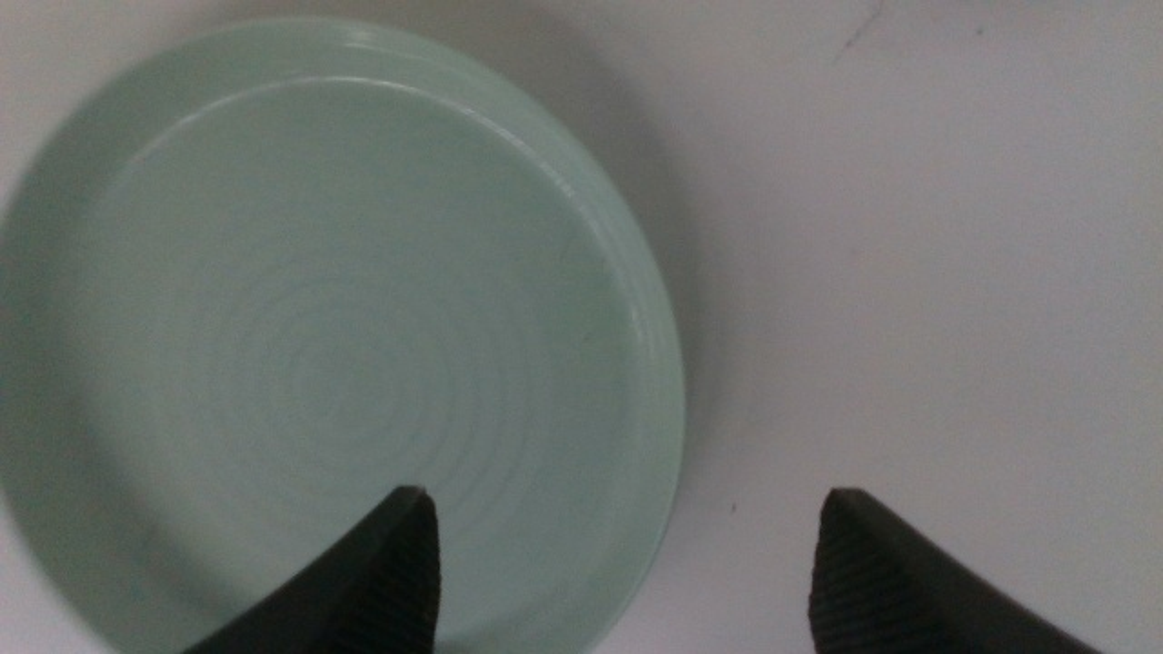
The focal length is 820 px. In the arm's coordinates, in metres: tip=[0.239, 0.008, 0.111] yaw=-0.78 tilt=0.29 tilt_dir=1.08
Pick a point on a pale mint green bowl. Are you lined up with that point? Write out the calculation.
Pale mint green bowl: pixel (337, 307)
Going straight down, the gripper lands at: (635, 432)
Gap right in the image ~ -0.078 m
Gap up in the image ~ 0.032 m
Image right, in the arm's axes = (cos(yaw), sin(yaw)) = (cos(-0.78), sin(-0.78)) = (0.711, -0.703)
Image up, in the arm's axes = (-sin(yaw), cos(yaw)) = (0.703, 0.711)
Move = gap right * image right + gap up * image up = -0.078 * (0.711, -0.703) + 0.032 * (0.703, 0.711) = (-0.033, 0.078) m
Goal = tip + move = (0.239, 0.008) + (-0.033, 0.078) = (0.206, 0.086) m
Distance to move = sqrt((-0.033)**2 + 0.078**2) = 0.085 m
Lined up (within 0.02 m)? 0.085 >= 0.02, so no
